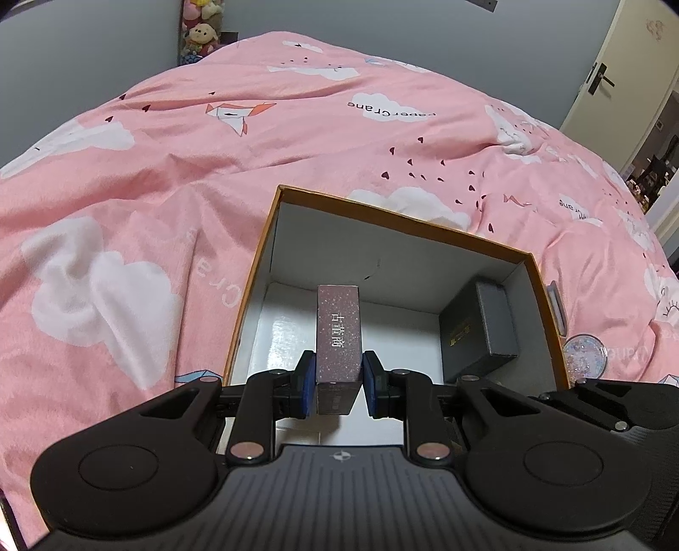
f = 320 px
How far off is the spot at [238, 217] from whoever took this picture?

Approx. 295 millimeters.

Depth reading at the spot at [217, 326]?

Approx. 242 millimeters.

The spot at [408, 300] or the spot at [139, 46]: which one is farther away from the camera?

The spot at [139, 46].

Which sits further from the lens, the spot at [167, 122] or the spot at [576, 115]?

The spot at [576, 115].

How much distance separates the camera from the spot at [531, 413]?

Approx. 68 millimeters.

